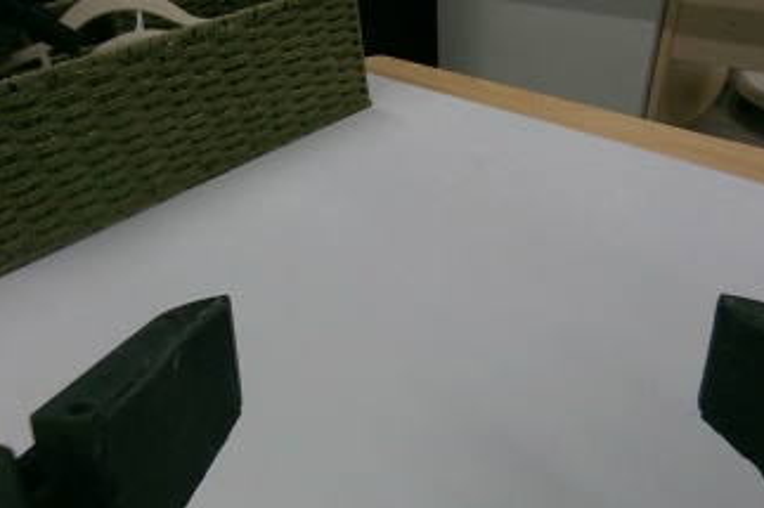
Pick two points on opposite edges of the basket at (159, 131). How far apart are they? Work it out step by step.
True size ≈ 11.2 cm
Opposite edges: (123, 51), (165, 196)
Size in pixels = √((165 - 123)² + (196 - 51)²) = 151 px
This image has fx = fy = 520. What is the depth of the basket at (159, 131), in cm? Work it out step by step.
Distance = focal length × true size / size in pixels = 520 × 11.2 / 151 = 38.6 cm
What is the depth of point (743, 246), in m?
0.32
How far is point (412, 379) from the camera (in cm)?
27.0
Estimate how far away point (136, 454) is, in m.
0.06
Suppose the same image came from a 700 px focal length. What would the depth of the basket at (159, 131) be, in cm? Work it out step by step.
Distance = focal length × true size / size in pixels = 700 × 11.2 / 151 = 51.9 cm
